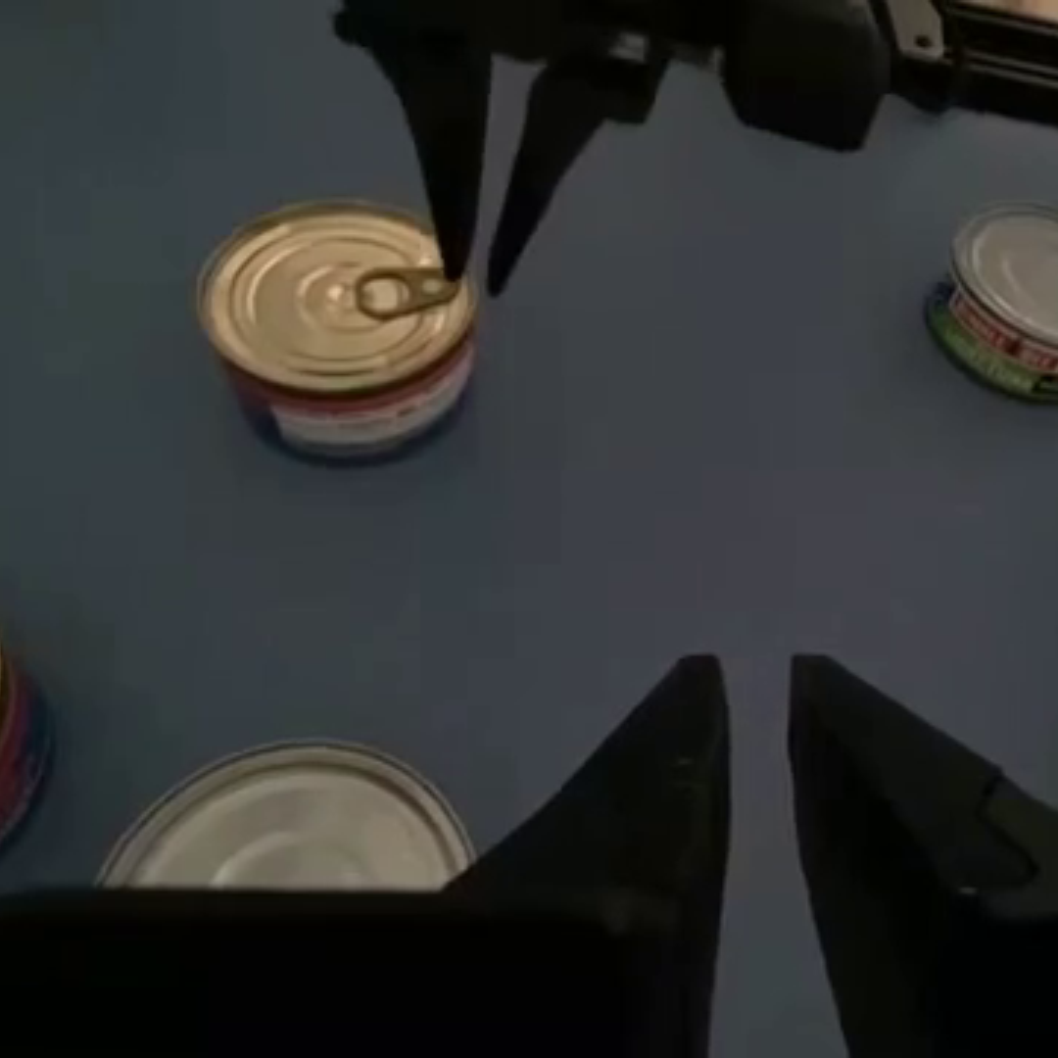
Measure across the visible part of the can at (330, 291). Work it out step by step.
True size ≈ 8.9 cm
Endpoints: (291, 206), (403, 448)
Apparent size = √((403 - 291)² + (448 - 206)²) = 267 px
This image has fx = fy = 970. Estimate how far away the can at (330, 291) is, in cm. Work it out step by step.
Depth = focal length · true size / apparent size = 970 · 8.9 / 267 = 32.3 cm
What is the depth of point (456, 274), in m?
0.291
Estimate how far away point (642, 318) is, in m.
0.380
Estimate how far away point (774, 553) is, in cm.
32.5
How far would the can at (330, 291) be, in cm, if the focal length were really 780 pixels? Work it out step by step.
Depth = focal length · true size / apparent size = 780 · 8.9 / 267 = 26.0 cm
